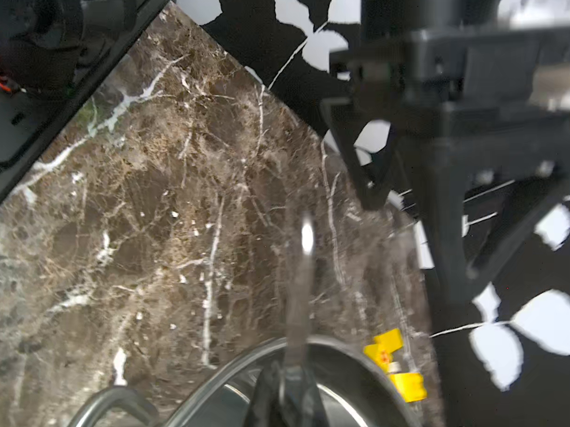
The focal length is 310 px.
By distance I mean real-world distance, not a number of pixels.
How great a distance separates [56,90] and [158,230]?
0.158 metres

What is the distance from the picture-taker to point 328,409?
25.6 centimetres

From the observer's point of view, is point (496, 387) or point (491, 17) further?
point (496, 387)

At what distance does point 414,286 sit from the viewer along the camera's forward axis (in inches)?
27.13

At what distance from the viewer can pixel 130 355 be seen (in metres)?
0.278

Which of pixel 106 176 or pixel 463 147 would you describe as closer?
pixel 463 147

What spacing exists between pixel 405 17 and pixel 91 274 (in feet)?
0.972

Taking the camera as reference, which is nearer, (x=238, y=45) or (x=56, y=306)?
(x=56, y=306)

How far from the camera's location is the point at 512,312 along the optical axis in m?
0.602

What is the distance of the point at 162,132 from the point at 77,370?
0.247 m

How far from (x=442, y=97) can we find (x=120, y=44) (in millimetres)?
415

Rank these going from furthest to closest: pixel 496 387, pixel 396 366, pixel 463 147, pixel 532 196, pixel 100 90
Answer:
pixel 496 387, pixel 396 366, pixel 100 90, pixel 532 196, pixel 463 147

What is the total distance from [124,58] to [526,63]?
0.416 meters

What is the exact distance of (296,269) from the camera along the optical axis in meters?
0.458

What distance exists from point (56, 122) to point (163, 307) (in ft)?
0.654

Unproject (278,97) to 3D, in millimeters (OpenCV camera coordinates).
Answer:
(-13, -227, 647)

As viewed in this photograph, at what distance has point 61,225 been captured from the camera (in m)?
0.275

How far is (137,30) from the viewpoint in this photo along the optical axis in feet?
1.354

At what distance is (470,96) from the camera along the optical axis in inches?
4.08

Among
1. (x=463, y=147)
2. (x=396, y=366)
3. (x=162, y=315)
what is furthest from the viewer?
(x=396, y=366)

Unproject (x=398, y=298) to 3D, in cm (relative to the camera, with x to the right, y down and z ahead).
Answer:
(22.2, 15.5, 62.4)

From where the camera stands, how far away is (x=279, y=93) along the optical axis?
25.18 inches

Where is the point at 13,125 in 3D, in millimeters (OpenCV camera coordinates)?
(-240, -73, 270)
